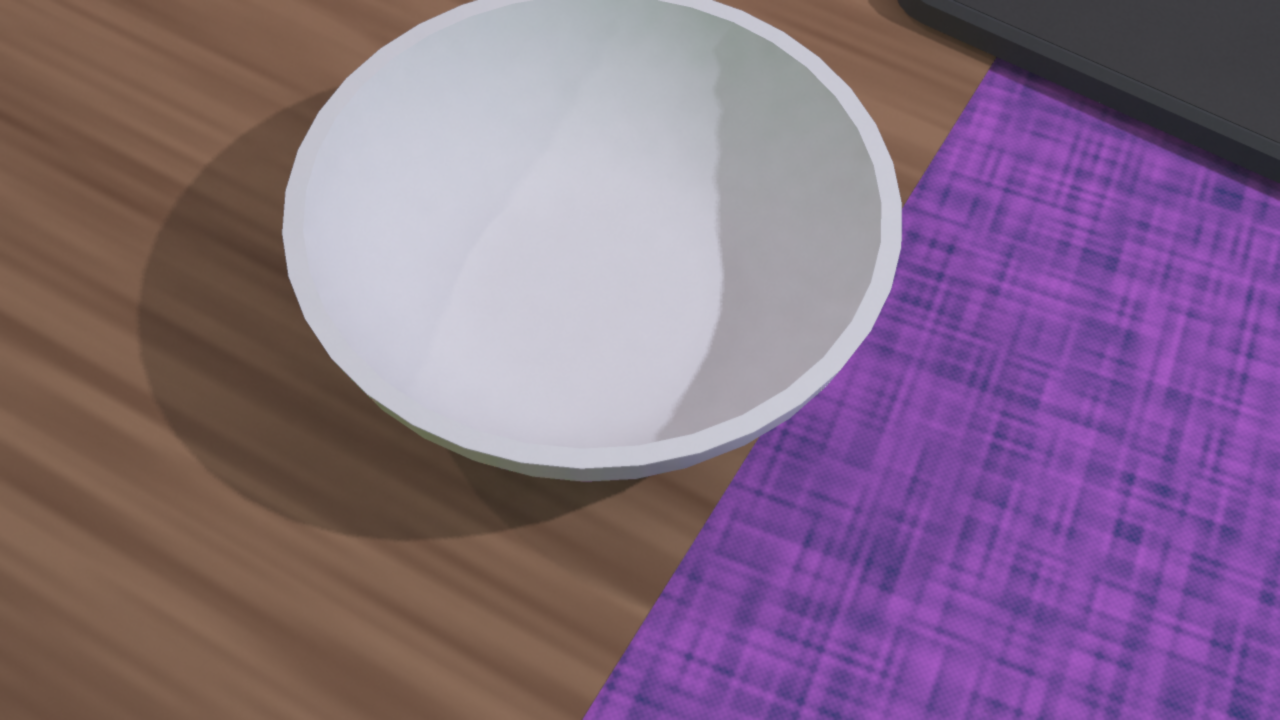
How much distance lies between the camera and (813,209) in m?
0.24

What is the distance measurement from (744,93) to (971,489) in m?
0.07

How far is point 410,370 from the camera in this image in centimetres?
22.2

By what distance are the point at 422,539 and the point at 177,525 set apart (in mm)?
37

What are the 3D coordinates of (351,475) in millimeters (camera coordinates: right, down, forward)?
(-44, 18, 225)

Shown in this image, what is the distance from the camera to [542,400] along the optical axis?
0.23 meters

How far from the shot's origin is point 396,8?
0.28 m

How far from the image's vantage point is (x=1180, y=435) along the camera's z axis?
232mm

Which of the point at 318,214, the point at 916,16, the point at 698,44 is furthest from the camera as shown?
the point at 916,16

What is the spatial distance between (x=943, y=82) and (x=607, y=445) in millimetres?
103

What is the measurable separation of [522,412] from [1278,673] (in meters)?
0.12

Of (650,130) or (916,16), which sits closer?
(650,130)

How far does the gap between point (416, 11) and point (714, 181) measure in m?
0.07

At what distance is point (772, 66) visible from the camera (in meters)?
0.24

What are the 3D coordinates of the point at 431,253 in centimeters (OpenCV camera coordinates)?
(-3.4, -1.8, 24.1)

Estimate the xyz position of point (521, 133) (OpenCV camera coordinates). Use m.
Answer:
(-0.020, -0.039, 0.251)

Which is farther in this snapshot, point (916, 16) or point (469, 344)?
point (916, 16)

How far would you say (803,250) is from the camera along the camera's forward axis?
23.6 cm

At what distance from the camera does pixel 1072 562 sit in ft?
0.72

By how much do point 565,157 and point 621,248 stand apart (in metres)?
0.02

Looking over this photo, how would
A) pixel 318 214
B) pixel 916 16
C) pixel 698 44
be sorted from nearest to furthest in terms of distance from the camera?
pixel 318 214 < pixel 698 44 < pixel 916 16

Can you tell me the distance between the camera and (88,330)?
0.785ft
